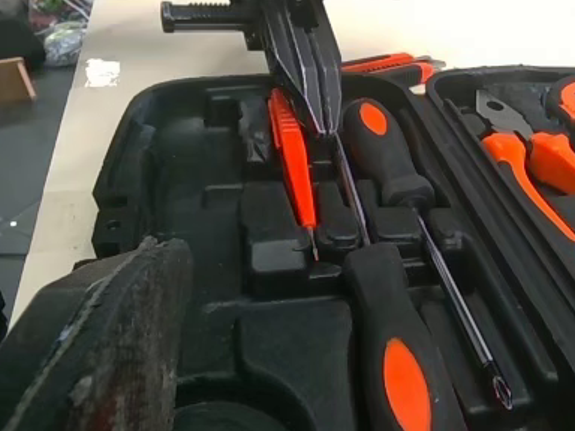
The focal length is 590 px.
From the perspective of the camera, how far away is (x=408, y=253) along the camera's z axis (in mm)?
216

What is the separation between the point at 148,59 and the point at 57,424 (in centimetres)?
36.3

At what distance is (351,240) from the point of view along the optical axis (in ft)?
0.704

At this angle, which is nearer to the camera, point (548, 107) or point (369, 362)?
point (369, 362)

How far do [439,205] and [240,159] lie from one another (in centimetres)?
9.7

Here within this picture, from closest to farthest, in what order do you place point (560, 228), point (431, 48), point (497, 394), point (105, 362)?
point (105, 362), point (497, 394), point (560, 228), point (431, 48)

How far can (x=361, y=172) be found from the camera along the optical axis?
0.840ft

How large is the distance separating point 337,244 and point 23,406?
0.164m

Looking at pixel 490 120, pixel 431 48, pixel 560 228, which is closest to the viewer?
pixel 560 228

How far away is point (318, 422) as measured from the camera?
15.7 cm

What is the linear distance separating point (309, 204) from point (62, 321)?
16.9 cm

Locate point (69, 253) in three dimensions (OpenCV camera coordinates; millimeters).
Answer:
(-85, 15, 240)

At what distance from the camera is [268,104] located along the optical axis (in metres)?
0.293

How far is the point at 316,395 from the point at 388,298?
0.137 feet

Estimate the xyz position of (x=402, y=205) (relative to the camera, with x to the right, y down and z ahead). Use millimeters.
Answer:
(46, -4, 234)

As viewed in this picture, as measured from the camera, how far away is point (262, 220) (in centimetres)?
22.4

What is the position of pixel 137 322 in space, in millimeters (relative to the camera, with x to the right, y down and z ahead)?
(-19, 13, 76)

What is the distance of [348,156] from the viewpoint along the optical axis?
266 millimetres

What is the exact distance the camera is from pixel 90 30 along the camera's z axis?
1.425 feet

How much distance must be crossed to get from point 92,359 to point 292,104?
0.224 m

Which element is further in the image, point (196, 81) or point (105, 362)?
point (196, 81)

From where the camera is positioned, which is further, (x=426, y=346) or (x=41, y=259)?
(x=41, y=259)

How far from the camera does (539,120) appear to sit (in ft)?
0.948
